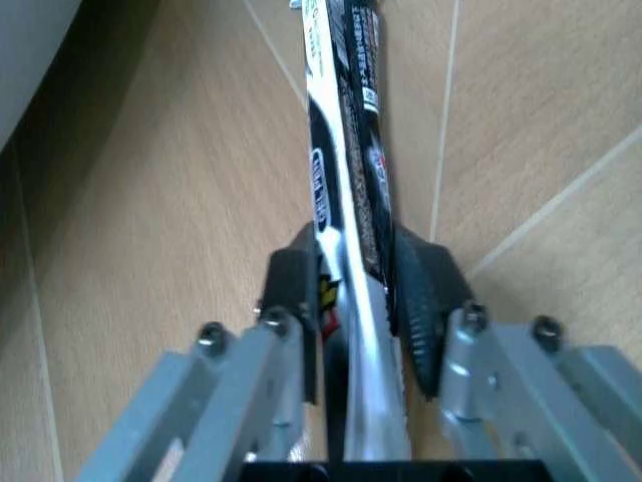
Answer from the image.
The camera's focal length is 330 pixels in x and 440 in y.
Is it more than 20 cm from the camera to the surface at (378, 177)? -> no
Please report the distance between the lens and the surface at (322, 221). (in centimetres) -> 12 cm.
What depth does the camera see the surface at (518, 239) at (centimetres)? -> 14 cm from the camera.
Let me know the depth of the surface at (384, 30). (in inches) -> About 7 in.
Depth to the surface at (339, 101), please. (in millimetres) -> I'd say 131 mm.
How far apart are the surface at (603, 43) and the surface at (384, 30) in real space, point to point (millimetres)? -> Close to 107 mm.
